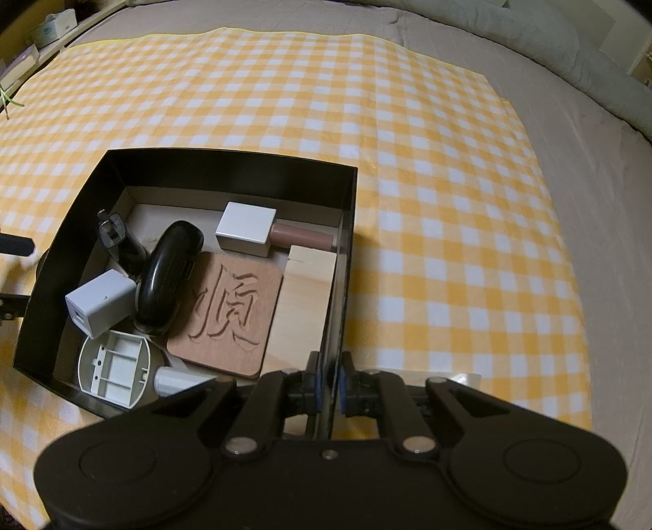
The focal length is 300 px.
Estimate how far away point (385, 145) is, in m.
0.301
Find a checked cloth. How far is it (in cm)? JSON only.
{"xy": [448, 203], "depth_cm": 28.1}
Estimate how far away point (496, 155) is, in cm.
33.4
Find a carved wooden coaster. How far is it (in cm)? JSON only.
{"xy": [230, 312], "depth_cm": 18.9}
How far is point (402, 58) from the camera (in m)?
0.402
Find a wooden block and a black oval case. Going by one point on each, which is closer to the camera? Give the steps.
Wooden block: at (303, 301), depth ≈ 20.0 cm
Black oval case: at (169, 277), depth ≈ 16.6 cm
Depths: 16.6 < 20.0
Answer: black oval case
